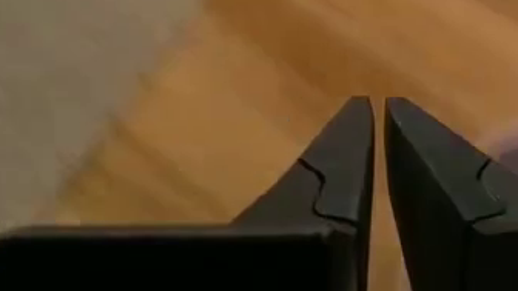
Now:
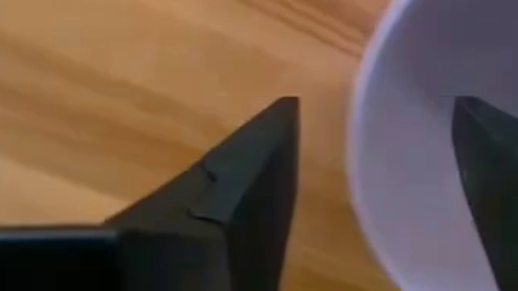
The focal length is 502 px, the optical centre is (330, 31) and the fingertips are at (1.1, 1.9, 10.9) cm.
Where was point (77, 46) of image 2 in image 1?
[199, 167]
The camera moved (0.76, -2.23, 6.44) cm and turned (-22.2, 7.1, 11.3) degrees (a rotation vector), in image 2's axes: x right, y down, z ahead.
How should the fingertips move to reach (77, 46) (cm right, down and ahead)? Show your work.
Match in image 1: (199, 167)
Lens distortion: small
Without the rotation = (199, 167) rotated by (22.2, -7.1, -11.3) degrees = (147, 1)
Shift in x = 147 - 77 = 70 px
Pixels from centre = 147 - 330 = -183 px
Depth = (focal length * move right - pixels from centre * move ahead) / shift = (502 * 0.76 - (-183) * 6.44) / 70 = (381.52 - (-1178.52)) / 70 = 1560.04 / 70 = 22.3 cm
Right of the camera = (x - centre x) * depth / focal length = (77 - 330) * 22.3 / 502 = -11.2 cm
Down from the camera = (y - centre y) * depth / focal length = (46 - 31) * 22.3 / 502 = 0.7 cm
From the fingertips = (right, down, depth) - fingertips = (-11.2, 0.7, 22.3) - (1.1, 1.9, 10.9) = (-12.3, -1.2, 11.4) cm
Is that point where the fingertips would close? no
